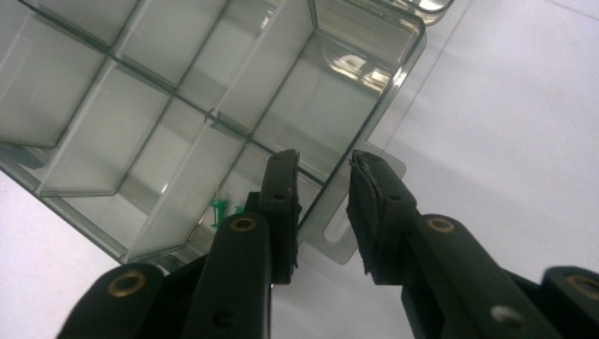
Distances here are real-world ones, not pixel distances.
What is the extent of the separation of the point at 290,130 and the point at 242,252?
0.092m

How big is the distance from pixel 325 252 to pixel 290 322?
5.3 cm

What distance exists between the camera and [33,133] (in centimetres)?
15.5

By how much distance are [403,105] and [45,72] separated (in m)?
0.169

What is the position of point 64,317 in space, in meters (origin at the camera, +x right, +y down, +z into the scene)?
(-0.124, 0.078, 0.161)

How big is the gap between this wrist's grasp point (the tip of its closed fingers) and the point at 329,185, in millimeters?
19

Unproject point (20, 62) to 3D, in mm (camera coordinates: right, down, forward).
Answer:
(-123, -47, 135)

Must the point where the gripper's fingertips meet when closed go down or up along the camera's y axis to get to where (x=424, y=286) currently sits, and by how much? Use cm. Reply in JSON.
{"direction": "down", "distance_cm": 1.7}

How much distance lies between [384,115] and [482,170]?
1.89 inches

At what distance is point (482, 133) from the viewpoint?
0.437 ft

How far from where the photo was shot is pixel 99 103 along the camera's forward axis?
12.3 centimetres

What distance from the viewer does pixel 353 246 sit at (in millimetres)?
108

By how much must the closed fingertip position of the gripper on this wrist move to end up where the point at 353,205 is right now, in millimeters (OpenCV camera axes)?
(9, 5, -13)

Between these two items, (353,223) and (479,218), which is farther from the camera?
(479,218)

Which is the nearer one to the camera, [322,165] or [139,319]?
[139,319]

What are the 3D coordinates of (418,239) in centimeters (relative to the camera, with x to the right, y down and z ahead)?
(2.6, 1.5, 6.7)

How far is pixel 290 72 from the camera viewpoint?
149 mm

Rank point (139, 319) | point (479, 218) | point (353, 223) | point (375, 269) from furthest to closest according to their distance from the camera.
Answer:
point (479, 218) > point (353, 223) > point (375, 269) > point (139, 319)

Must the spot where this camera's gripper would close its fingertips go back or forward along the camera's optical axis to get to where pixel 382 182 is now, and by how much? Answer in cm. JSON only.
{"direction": "back", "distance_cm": 3.3}

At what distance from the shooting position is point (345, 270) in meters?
0.138

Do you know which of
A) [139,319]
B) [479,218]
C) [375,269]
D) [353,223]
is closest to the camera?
[139,319]

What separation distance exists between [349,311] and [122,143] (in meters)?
0.132

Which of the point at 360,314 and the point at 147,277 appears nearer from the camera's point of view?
the point at 147,277

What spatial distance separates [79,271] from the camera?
16.2 cm

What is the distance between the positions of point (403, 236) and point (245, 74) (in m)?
0.079

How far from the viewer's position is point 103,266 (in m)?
0.159

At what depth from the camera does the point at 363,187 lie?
0.084 metres
